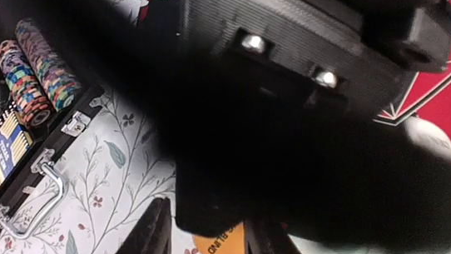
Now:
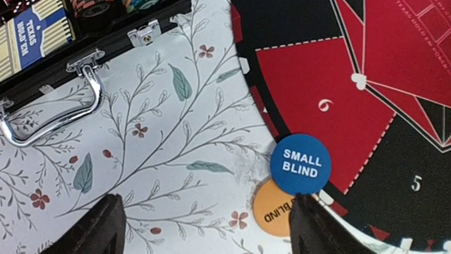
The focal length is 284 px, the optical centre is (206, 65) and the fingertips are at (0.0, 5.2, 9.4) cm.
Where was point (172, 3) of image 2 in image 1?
[84, 93]
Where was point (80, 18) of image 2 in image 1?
[32, 127]
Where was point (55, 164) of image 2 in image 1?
[51, 245]
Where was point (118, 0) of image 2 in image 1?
[51, 104]
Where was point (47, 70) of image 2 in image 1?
[20, 175]
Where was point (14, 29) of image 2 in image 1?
out of view
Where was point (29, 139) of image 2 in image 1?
[28, 231]
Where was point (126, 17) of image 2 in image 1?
[55, 117]
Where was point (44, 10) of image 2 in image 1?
[8, 129]
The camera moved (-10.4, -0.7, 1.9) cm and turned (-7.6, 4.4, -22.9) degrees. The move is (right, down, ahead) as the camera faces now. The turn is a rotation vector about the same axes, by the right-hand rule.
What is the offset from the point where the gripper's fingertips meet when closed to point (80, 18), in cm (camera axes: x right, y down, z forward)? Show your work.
Match in image 1: (32, 127)
Lens distortion: too large to triangulate
Estimated depth ~ 23.8 cm
Right of the camera ~ -11.4 cm
Down from the camera ~ -4.2 cm
Offset = (right, down, depth) - fingertips = (-11.4, -4.2, 23.8) - (0.0, 5.2, 9.4) = (-11.4, -9.4, 14.4) cm
Would closing now pinch that exact spot? no
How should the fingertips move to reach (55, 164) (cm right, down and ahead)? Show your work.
Match in image 1: (51, 245)
Lens distortion: too large to triangulate
Estimated depth ~ 20.6 cm
Right of the camera ~ -12.7 cm
Down from the camera ~ 8.3 cm
Offset = (right, down, depth) - fingertips = (-12.7, 8.3, 20.6) - (0.0, 5.2, 9.4) = (-12.7, 3.1, 11.2) cm
Would closing now pinch that exact spot? no
